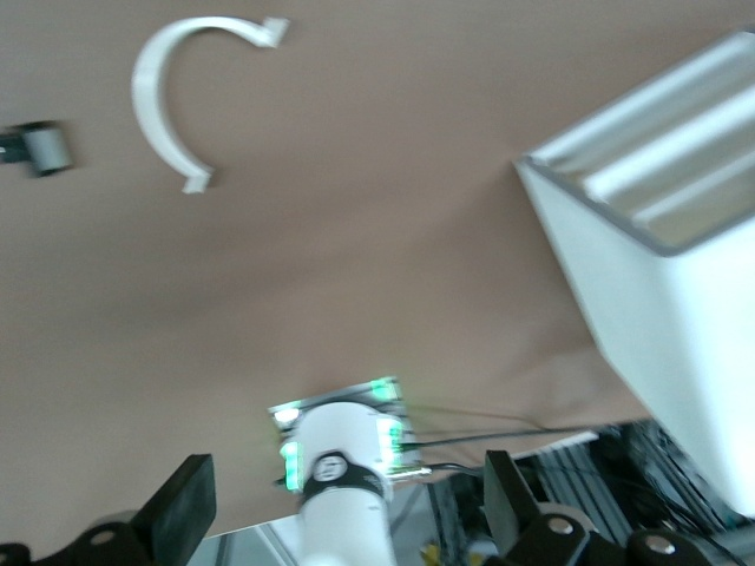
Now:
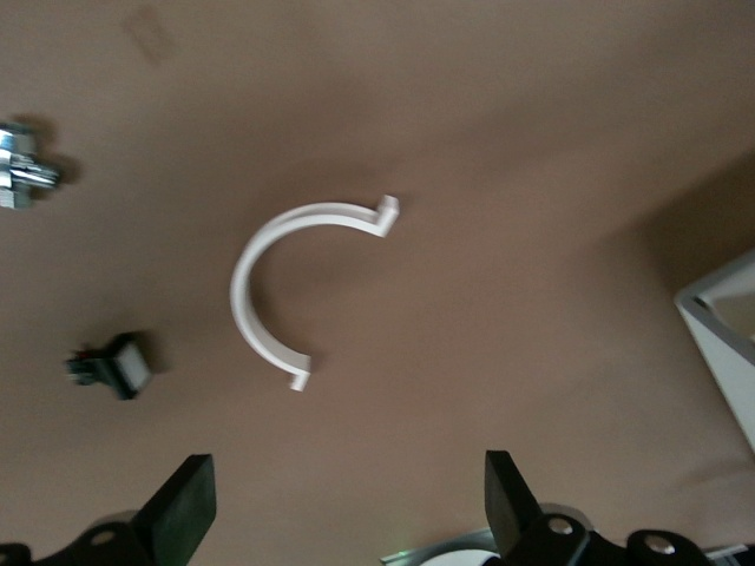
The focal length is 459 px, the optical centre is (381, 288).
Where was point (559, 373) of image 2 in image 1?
[421, 220]
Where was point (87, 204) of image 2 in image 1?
out of view
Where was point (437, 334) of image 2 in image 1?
[315, 163]
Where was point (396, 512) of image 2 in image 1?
[282, 353]
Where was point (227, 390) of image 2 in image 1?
[131, 196]
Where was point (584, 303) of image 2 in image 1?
[439, 151]
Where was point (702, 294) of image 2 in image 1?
[531, 152]
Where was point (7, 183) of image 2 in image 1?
out of view
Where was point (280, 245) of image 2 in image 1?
[182, 53]
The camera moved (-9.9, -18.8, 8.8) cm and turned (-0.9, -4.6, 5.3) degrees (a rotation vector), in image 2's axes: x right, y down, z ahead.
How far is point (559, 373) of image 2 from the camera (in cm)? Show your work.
In image 1: (421, 220)
Lens distortion: small
Without the rotation = (421, 220) rotated by (0.9, 4.6, -5.3) degrees = (452, 207)
Parallax in y = 207 - 373 = -166 px
Pixels from centre = 207 - 288 = -81 px
Depth = (focal length * move down - pixels from centre * move ahead) / parallax = (459 * (-18.8) - (-81) * 8.8) / (-166) = (-8629.2 - (-712.8)) / (-166) = -7916.4 / (-166) = 47.7 cm
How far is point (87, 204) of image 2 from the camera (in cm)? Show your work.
In image 1: out of view, so can't triangulate
Estimated depth ~ 34.2 cm
